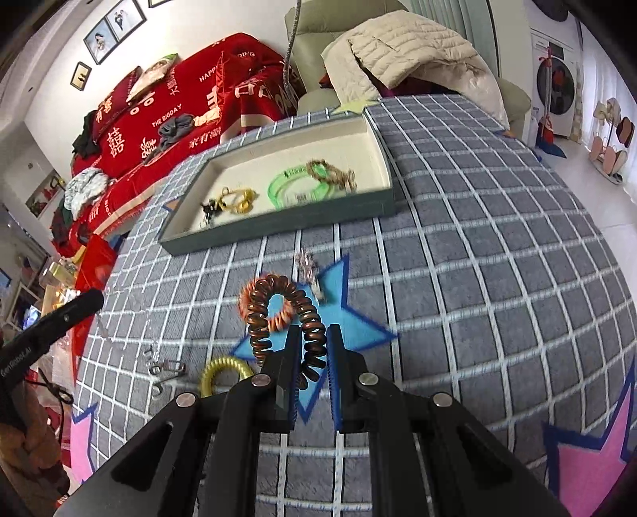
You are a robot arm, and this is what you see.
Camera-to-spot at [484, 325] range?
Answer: 143 millimetres
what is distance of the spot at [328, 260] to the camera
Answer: 220 millimetres
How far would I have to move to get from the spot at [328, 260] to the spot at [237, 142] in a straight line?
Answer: 433 millimetres
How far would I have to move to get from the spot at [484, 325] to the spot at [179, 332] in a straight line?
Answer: 276 millimetres
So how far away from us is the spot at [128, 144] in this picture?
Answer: 1388 millimetres
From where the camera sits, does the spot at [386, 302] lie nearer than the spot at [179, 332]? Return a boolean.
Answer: true
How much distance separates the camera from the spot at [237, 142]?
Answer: 487 millimetres
